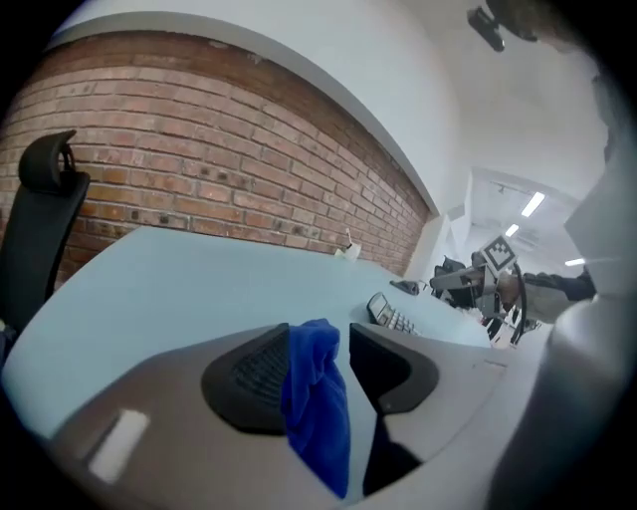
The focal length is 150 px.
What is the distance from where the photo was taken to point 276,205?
0.566 meters

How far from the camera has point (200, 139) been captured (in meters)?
0.335

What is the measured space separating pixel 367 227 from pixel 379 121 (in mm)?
594

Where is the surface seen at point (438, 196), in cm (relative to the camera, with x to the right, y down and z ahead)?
(114.0, -52.5, 114.3)

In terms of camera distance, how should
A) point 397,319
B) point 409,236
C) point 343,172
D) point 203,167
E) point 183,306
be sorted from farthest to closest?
point 409,236, point 343,172, point 203,167, point 397,319, point 183,306

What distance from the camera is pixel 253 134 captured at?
16.48 inches

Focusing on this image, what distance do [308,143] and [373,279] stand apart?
0.631m

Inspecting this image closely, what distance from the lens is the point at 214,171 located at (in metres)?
0.401

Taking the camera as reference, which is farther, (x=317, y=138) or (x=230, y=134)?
(x=317, y=138)

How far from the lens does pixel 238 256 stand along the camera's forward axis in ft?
1.304

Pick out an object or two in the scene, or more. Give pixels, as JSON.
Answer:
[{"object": "black office chair", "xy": [39, 219]}, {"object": "cloth", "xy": [317, 398]}]

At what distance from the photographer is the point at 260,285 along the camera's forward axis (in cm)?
30.4

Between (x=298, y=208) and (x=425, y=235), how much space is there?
5.100ft

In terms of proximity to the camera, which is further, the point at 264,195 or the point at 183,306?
the point at 264,195

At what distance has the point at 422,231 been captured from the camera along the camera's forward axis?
4.933 ft

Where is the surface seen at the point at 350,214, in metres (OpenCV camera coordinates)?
(0.186, -0.209, 0.804)

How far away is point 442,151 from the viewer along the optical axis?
3.041 feet

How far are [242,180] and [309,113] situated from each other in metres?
0.387
